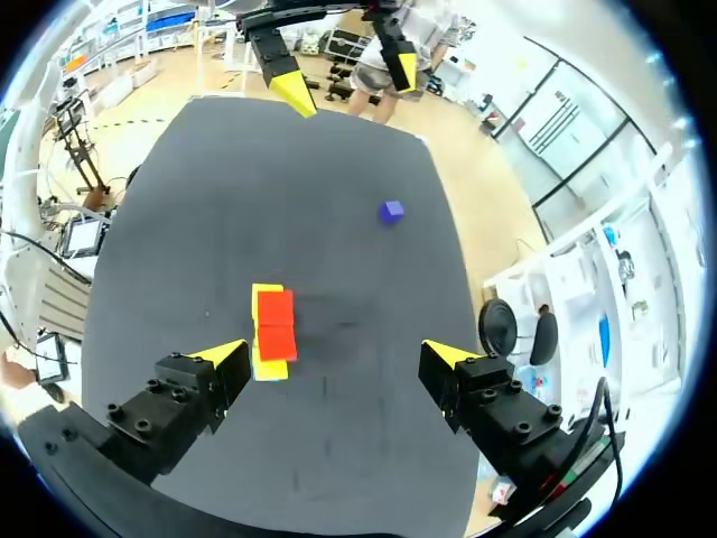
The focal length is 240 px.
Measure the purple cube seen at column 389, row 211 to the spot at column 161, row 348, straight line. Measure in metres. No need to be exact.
0.42
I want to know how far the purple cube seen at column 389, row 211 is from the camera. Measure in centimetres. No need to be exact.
40
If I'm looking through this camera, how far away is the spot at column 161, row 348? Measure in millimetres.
227
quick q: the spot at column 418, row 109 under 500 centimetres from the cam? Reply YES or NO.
YES
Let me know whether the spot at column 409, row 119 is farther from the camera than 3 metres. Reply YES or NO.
NO
